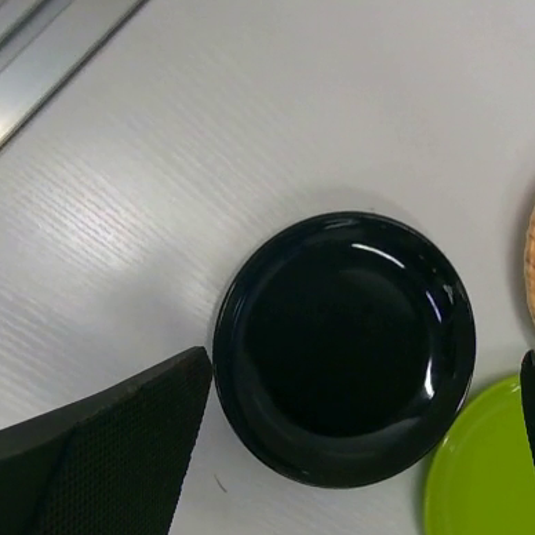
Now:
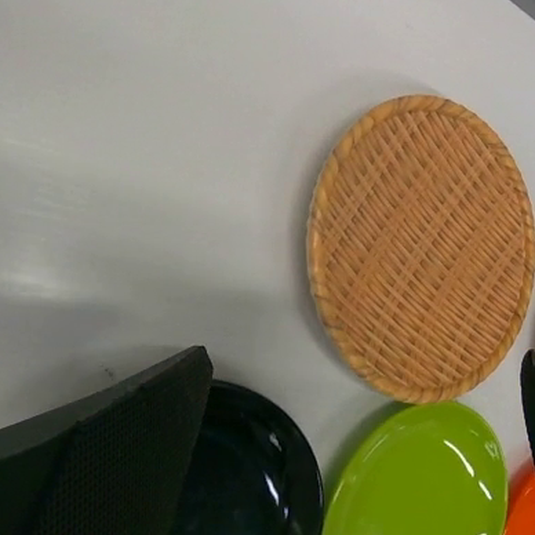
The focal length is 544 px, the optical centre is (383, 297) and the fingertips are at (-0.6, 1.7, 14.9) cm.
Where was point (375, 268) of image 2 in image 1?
out of view
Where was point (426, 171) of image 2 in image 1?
out of view
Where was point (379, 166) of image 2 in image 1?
out of view
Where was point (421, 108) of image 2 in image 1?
out of view
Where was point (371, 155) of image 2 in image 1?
out of view
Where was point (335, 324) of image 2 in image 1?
[534, 265]
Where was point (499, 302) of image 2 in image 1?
out of view
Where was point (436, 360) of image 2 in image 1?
out of view
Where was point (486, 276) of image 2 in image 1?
out of view
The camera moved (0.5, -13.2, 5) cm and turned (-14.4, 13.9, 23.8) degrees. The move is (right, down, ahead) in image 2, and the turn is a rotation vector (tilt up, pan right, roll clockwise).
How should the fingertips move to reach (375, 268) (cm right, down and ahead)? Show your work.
Match in image 1: out of view, so can't triangulate
Estimated depth ≈ 29.8 cm
Right of the camera = (x - centre x) · depth / focal length = (375 - 383) · 29.8 / 544 = -0.4 cm
Down from the camera = (y - centre y) · depth / focal length = (268 - 297) · 29.8 / 544 = -1.6 cm
From the fingertips = (right, down, depth) - fingertips = (-0.4, -1.6, 29.8) - (-0.6, 1.7, 14.9) = (0.2, -3.3, 14.9) cm
Between the fingers? no
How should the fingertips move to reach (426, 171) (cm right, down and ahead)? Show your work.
Match in image 1: out of view, so can't triangulate
Estimated depth ≈ 31.8 cm
Right of the camera = (x - centre x) · depth / focal length = (426 - 383) · 31.8 / 544 = 2.5 cm
Down from the camera = (y - centre y) · depth / focal length = (171 - 297) · 31.8 / 544 = -7.4 cm
From the fingertips = (right, down, depth) - fingertips = (2.5, -7.4, 31.8) - (-0.6, 1.7, 14.9) = (3.1, -9.1, 16.9) cm
Between the fingers? no
